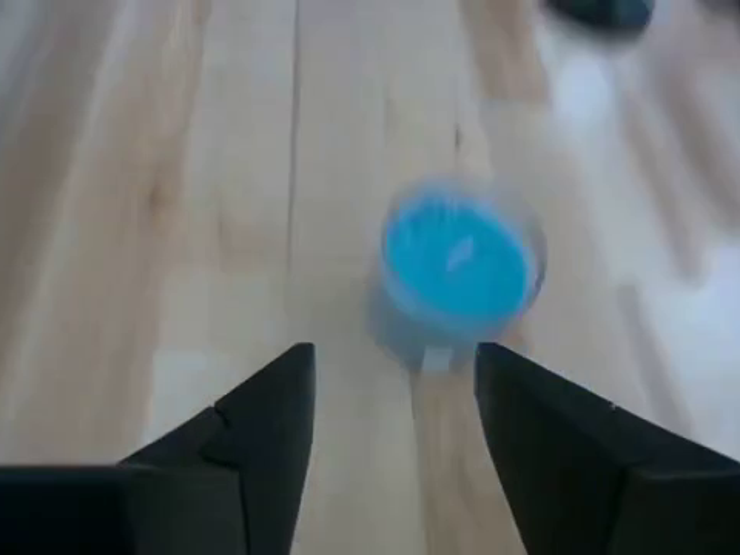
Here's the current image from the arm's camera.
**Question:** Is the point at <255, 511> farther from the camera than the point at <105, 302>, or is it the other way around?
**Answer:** The point at <105, 302>.

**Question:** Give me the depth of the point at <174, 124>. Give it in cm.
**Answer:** 22.5 cm.

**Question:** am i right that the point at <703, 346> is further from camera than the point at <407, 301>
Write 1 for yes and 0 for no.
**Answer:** 1

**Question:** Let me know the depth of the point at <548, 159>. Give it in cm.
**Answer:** 24.8 cm.

